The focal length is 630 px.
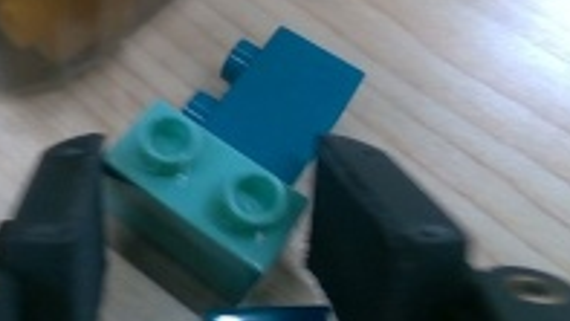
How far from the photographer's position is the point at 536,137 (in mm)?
147

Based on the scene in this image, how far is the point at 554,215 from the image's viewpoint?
0.138 meters

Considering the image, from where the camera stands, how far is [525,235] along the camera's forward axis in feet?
0.440

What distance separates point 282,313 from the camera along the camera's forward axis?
86mm

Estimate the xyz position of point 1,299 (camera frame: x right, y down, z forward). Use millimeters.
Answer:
(-28, 14, 59)

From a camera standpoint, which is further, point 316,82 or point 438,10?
point 438,10

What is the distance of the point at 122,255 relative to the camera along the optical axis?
0.111m

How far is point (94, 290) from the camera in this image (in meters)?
0.078

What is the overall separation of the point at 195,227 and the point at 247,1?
77 millimetres

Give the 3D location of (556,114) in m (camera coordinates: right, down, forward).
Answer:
(0.058, -0.010, 0.151)

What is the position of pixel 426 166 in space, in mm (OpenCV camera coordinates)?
(28, 1, 136)

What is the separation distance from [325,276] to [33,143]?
6.3 cm

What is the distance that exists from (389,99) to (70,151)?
0.079 m

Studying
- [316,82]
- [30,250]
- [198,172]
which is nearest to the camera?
[30,250]

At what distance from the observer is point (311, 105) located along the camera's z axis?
105mm

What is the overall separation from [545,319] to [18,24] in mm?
85

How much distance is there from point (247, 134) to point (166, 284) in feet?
0.105

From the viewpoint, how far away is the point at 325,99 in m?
0.106

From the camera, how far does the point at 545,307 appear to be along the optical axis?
69mm

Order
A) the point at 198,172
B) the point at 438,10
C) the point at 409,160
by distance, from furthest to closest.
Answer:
1. the point at 438,10
2. the point at 409,160
3. the point at 198,172

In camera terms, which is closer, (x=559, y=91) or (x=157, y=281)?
(x=157, y=281)

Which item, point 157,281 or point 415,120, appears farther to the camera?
point 415,120

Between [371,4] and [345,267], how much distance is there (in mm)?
88
